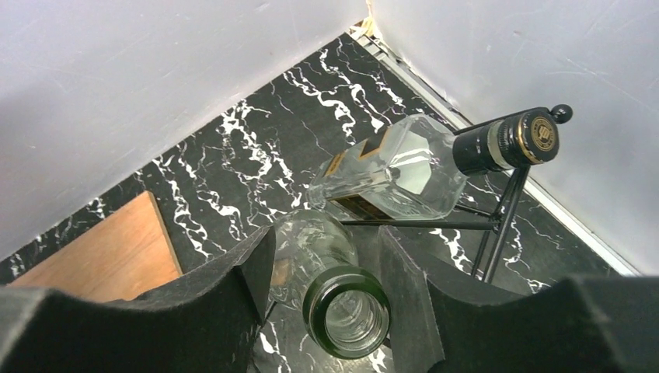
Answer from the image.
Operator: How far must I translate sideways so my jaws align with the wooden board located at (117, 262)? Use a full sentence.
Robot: The sideways correction needed to align the end effector with the wooden board located at (117, 262) is 28.9 cm left.
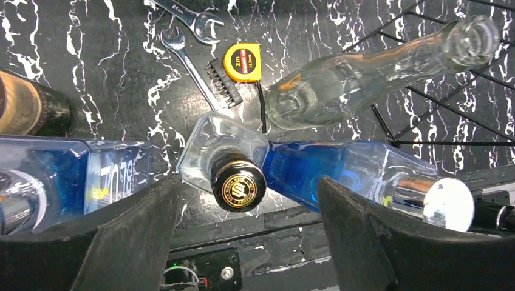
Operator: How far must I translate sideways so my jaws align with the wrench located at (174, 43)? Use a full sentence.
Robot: The sideways correction needed to align the end effector with the wrench located at (174, 43) is 11.4 cm left.
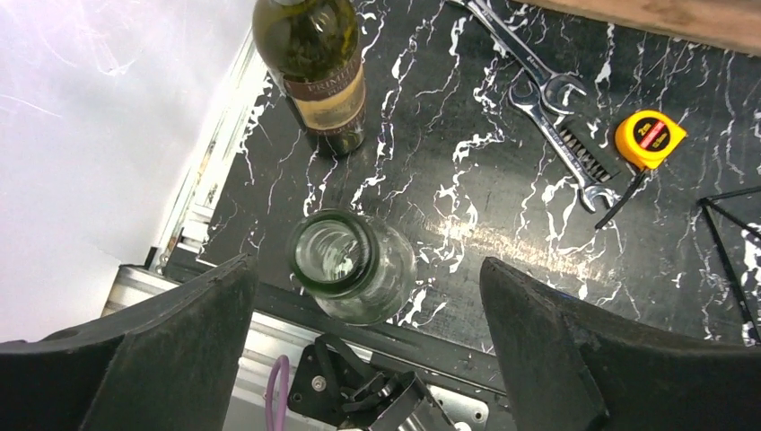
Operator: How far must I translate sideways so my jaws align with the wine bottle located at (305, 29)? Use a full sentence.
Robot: The sideways correction needed to align the end effector with the wine bottle located at (305, 29) is 4.1 cm left.
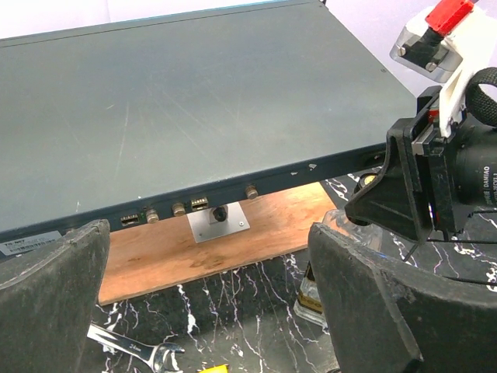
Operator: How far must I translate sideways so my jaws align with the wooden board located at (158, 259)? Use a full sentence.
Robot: The sideways correction needed to align the end effector with the wooden board located at (158, 259) is 8.9 cm left.
